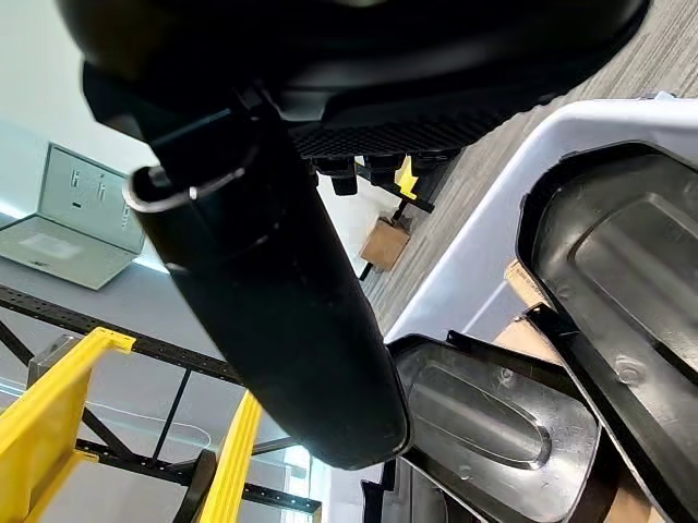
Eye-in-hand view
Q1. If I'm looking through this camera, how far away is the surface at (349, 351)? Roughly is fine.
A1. 7 centimetres

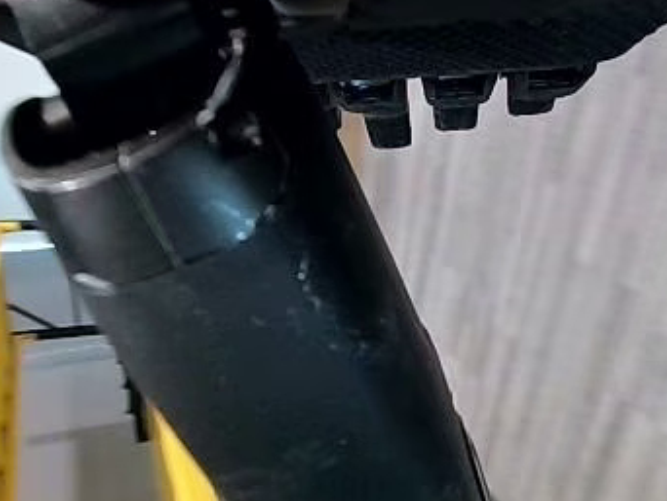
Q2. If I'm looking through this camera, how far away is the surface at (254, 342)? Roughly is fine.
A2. 6 centimetres

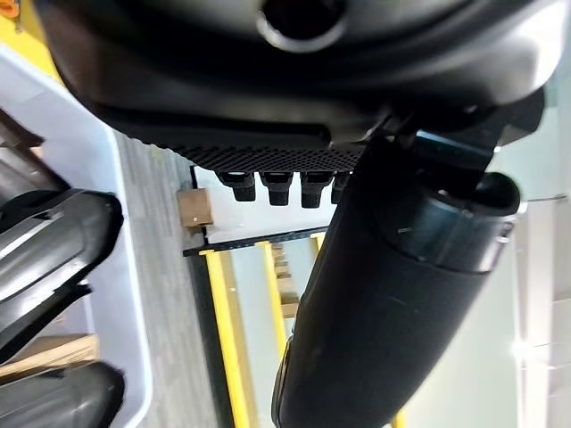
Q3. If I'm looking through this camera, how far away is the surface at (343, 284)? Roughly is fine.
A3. 6 centimetres

